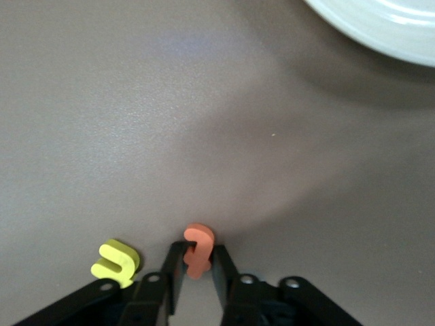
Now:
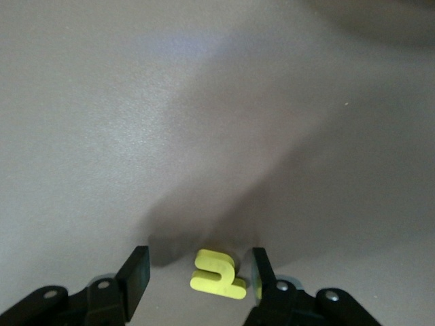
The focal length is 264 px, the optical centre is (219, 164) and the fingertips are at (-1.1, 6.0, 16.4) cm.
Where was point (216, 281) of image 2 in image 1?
[117, 272]
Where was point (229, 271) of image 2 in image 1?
[130, 265]
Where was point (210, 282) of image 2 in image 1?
[111, 271]
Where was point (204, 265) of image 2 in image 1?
[107, 255]
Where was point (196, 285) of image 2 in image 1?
[97, 272]
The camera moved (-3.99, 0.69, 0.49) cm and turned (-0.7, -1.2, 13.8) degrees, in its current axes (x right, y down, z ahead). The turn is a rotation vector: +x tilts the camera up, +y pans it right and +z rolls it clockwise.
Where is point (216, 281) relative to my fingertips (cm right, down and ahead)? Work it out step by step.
Match in image 1: (117, 272)
Lens distortion: small
With the camera's turn undone = (117, 272) rotated by (0.7, 1.2, -13.8) degrees = (152, 288)
Shift in x = 152 - 216 = -64 px
Pixels from centre = 152 - 219 = -67 px
Depth = (focal length * move right - pixels from centre * move ahead) / shift = (264 * (-3.99) - (-67) * 0.49) / (-64) = (-1053.36 - (-32.83)) / (-64) = -1020.53 / (-64) = 15.9 cm
Right of the camera = (x - centre x) * depth / focal length = (216 - 219) * 15.9 / 264 = -0.2 cm
Down from the camera = (y - centre y) * depth / focal length = (281 - 164) * 15.9 / 264 = 7.0 cm
From the fingertips = (right, down, depth) - fingertips = (-0.2, 7.0, 15.9) - (-1.1, 6.0, 16.4) = (0.9, 1.0, -0.5) cm
Is that point where the fingertips would close? maybe
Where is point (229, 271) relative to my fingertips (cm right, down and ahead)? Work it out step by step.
Match in image 1: (130, 265)
Lens distortion: small
With the camera's turn undone = (130, 265) rotated by (0.7, 1.2, -13.8) degrees = (162, 278)
Shift in x = 162 - 229 = -67 px
Pixels from centre = 162 - 219 = -57 px
Depth = (focal length * move right - pixels from centre * move ahead) / shift = (264 * (-3.99) - (-57) * 0.49) / (-67) = (-1053.36 - (-27.93)) / (-67) = -1025.43 / (-67) = 15.3 cm
Right of the camera = (x - centre x) * depth / focal length = (229 - 219) * 15.3 / 264 = 0.6 cm
Down from the camera = (y - centre y) * depth / focal length = (271 - 164) * 15.3 / 264 = 6.2 cm
From the fingertips = (right, down, depth) - fingertips = (0.6, 6.2, 15.3) - (-1.1, 6.0, 16.4) = (1.7, 0.2, -1.1) cm
Is that point where the fingertips would close? yes
